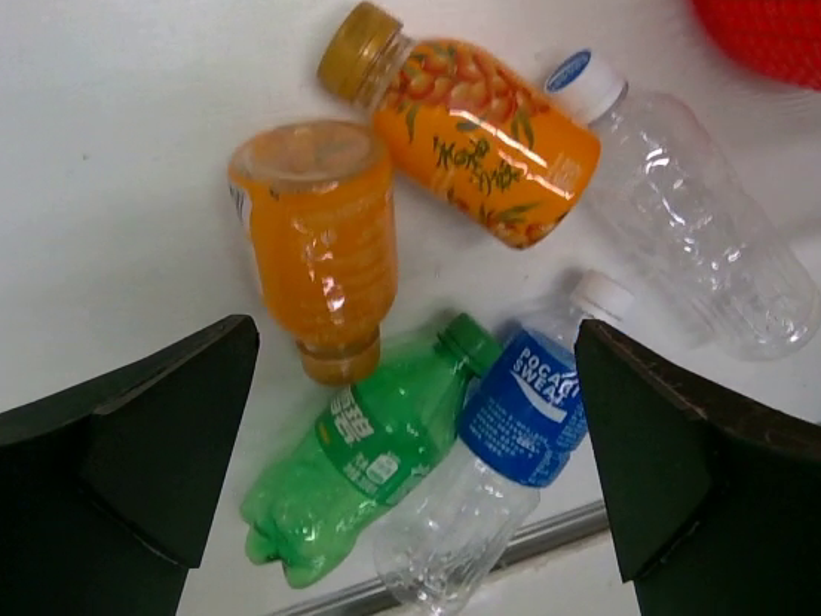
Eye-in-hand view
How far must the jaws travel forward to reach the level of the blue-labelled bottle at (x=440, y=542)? about 12 mm
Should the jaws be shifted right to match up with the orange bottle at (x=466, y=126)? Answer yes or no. yes
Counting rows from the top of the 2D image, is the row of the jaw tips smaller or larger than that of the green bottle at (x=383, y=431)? smaller
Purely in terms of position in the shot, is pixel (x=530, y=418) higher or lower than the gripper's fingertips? lower
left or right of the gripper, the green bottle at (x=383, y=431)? left
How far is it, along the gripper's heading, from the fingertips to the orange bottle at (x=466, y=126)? about 104 mm
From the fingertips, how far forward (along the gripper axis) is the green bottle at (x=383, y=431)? about 31 mm
